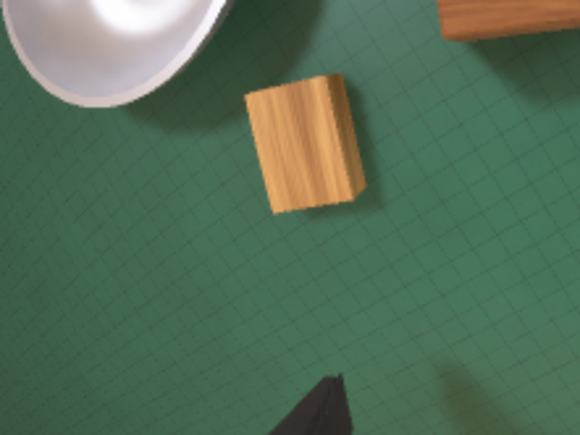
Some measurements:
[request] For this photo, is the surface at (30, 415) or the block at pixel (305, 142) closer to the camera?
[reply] The block at pixel (305, 142).
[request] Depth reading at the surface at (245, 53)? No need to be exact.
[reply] 171mm.
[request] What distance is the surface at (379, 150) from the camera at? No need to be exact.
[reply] 163mm.
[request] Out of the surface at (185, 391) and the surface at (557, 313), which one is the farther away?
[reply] The surface at (185, 391).
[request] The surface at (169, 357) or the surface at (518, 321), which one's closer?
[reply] The surface at (518, 321).
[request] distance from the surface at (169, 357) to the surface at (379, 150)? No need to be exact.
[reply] 122mm.
